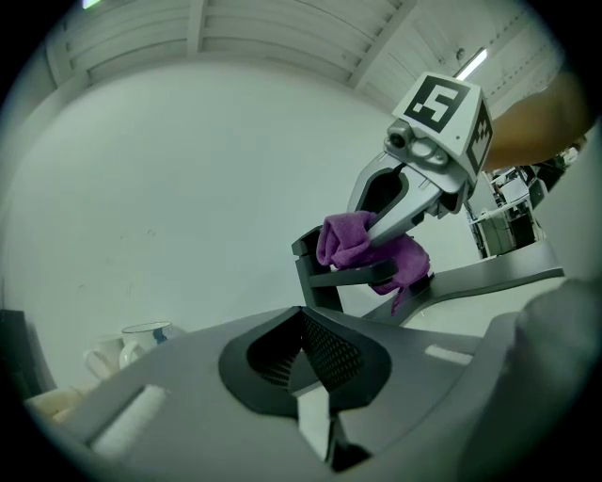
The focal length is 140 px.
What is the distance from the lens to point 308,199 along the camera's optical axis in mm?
327

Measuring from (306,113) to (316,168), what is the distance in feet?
1.12

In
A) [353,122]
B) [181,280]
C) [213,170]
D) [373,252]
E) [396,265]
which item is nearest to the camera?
[396,265]

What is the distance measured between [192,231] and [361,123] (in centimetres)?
95.1

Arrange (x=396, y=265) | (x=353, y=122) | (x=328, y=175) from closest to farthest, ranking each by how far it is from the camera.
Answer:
(x=396, y=265)
(x=328, y=175)
(x=353, y=122)

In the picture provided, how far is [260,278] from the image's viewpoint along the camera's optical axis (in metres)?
0.24

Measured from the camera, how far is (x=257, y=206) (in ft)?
0.91

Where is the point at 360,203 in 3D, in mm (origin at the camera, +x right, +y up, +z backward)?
(70, 42, -158)

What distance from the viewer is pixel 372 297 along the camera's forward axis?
12.20 inches

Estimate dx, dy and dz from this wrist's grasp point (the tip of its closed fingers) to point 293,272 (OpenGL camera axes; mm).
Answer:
(-23, -10, -151)

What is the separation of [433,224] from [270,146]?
0.79 meters

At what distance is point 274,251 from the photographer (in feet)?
0.86

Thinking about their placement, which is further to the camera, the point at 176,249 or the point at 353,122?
the point at 353,122

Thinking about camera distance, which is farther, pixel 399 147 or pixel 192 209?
pixel 192 209

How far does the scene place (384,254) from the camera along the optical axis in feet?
0.48

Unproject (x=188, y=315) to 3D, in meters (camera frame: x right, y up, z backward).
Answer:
(-0.181, -0.123, -0.175)

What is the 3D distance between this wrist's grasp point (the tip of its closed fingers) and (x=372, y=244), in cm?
8.7

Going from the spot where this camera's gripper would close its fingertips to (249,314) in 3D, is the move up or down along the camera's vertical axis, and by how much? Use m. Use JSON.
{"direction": "down", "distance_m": 0.073}

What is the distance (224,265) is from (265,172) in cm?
22.3

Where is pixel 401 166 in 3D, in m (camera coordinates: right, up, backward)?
(0.110, 0.081, -0.128)

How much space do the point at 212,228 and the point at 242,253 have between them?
73 millimetres

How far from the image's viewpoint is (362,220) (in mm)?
140

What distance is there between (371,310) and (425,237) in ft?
1.43

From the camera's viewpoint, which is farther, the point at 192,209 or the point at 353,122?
the point at 353,122

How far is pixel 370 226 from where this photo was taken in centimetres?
14.0

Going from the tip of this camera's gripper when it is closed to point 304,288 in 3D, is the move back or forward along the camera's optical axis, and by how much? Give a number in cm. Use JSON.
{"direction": "forward", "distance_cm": 9.7}

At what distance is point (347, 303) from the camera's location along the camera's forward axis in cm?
28.0
